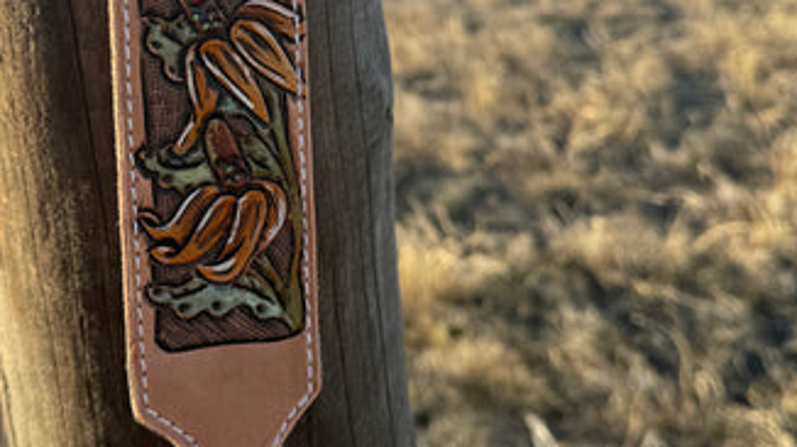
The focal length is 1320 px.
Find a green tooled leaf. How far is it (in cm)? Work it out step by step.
Location: (216, 301)
Edges: (150, 294), (284, 311)
Size in the image = √((284 − 150)² + (311 − 294)²) = 135 px
Physical size ≈ 3.7 cm
Distance = focal length × physical size / size in the image = 1320 × 3.7 / 135 = 36.2 cm
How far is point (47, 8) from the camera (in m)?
0.37
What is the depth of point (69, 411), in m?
0.40
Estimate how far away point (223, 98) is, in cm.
36.0
